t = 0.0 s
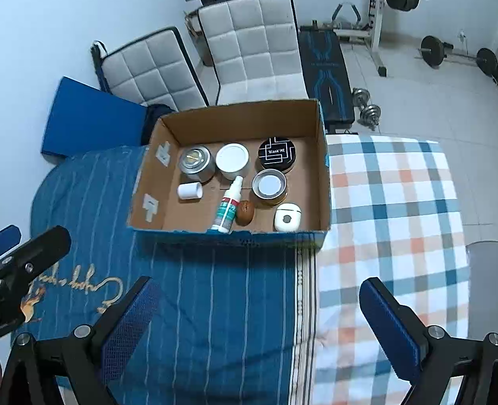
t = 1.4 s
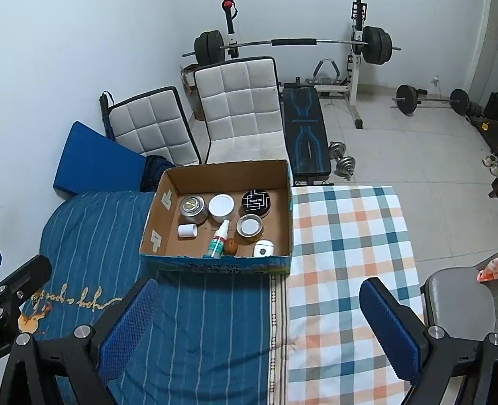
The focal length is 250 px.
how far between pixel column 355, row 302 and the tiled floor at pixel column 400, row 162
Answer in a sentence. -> The segment joining pixel column 355, row 302 and the tiled floor at pixel column 400, row 162 has a length of 1.51 m.
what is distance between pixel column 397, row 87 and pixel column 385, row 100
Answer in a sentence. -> Going straight from pixel column 397, row 87 to pixel column 385, row 100 covers 0.23 m.
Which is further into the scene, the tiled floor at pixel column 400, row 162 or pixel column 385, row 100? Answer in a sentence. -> Between pixel column 385, row 100 and the tiled floor at pixel column 400, row 162, the one that lies farther from the camera is pixel column 385, row 100.
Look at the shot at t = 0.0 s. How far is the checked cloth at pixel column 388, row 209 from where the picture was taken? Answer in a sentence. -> From where the picture was taken, the checked cloth at pixel column 388, row 209 is about 0.41 m away.
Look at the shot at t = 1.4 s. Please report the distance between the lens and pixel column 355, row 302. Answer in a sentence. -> In camera coordinates, pixel column 355, row 302 has a depth of 0.47 m.
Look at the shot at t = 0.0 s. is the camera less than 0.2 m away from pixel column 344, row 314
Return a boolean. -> false
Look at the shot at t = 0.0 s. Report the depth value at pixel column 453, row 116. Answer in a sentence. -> In camera coordinates, pixel column 453, row 116 has a depth of 1.23 m.
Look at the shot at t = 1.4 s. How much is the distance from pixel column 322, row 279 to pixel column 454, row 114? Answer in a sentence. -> The real-world distance between pixel column 322, row 279 and pixel column 454, row 114 is approximately 2.69 m.
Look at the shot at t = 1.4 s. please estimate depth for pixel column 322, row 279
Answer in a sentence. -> In camera coordinates, pixel column 322, row 279 has a depth of 0.51 m.
